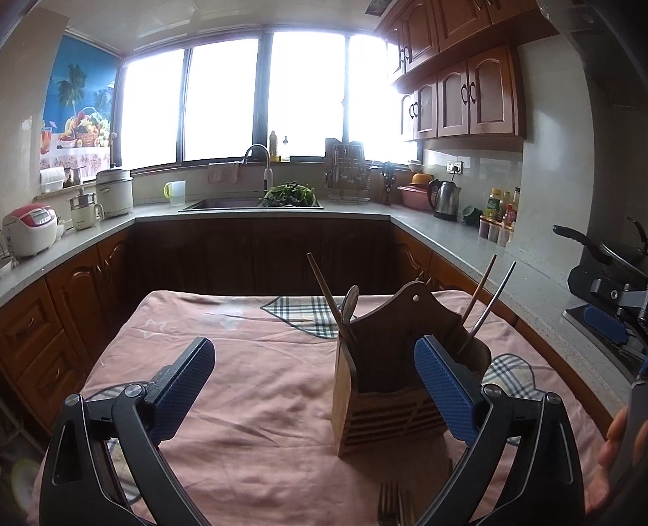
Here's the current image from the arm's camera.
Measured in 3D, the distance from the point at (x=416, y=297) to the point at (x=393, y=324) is 1.4 inches.
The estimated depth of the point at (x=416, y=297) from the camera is 9.1 inches.
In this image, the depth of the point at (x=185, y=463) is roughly 6.9 inches.
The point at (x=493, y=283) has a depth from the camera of 21.3 inches.
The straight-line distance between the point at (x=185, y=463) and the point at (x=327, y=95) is 84.0 inches.
